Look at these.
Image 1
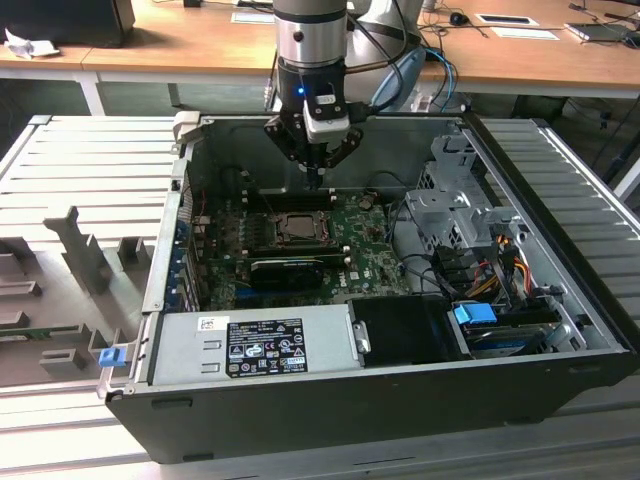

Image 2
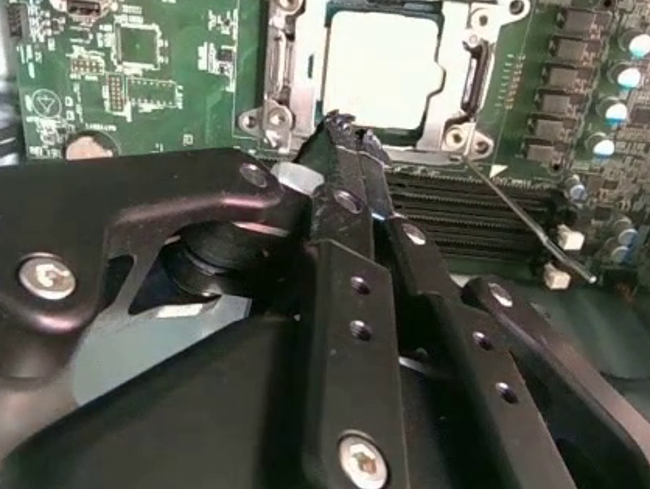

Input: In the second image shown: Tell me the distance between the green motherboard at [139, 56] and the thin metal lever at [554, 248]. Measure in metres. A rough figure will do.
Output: 0.18 metres.
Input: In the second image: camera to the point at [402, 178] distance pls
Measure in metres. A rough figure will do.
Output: 0.26 metres.
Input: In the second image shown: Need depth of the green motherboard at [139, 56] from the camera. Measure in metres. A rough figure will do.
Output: 0.23 metres.
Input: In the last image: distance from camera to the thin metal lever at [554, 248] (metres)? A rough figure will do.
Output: 0.25 metres.
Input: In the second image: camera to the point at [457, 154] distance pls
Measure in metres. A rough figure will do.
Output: 0.25 metres.
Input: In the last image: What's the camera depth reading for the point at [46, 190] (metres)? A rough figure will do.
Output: 0.08 metres.
